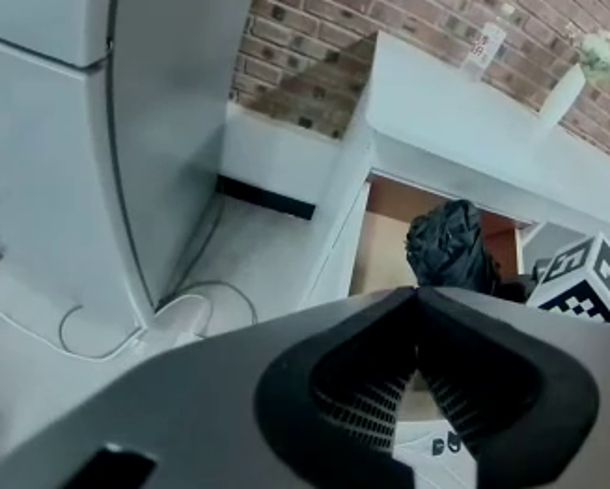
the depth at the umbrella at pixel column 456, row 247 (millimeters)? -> 245 millimeters
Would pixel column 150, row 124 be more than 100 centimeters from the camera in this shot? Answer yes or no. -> No
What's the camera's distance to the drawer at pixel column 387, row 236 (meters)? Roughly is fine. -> 0.47 meters
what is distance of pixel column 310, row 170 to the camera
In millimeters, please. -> 950 millimeters
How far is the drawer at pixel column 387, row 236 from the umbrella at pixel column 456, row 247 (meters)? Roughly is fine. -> 0.22 meters
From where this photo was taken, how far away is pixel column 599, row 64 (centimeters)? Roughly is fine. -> 34 centimeters
